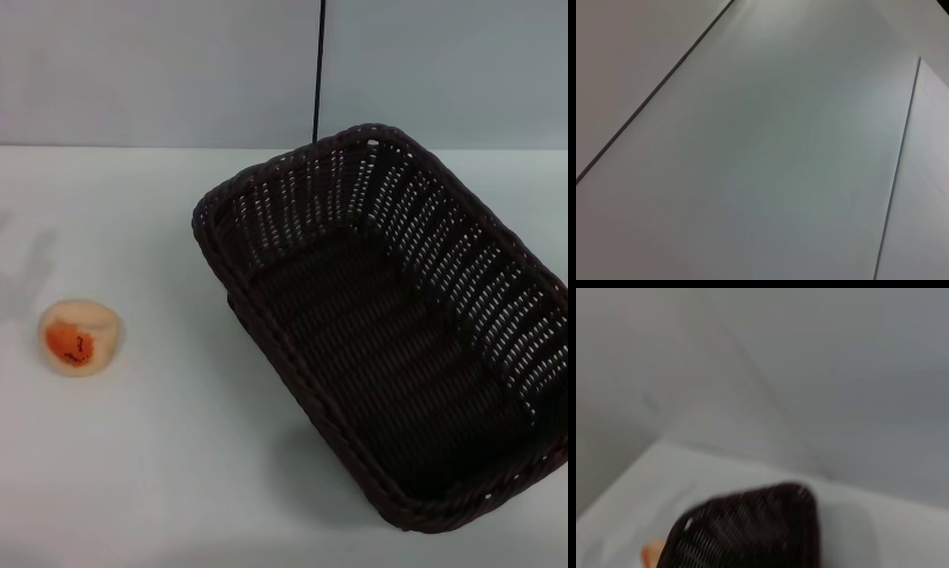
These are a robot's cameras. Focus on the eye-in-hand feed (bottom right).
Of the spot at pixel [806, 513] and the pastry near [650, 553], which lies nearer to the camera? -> The spot at pixel [806, 513].
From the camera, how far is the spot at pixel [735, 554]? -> 48.8 centimetres.
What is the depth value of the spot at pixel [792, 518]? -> 43.9 centimetres.
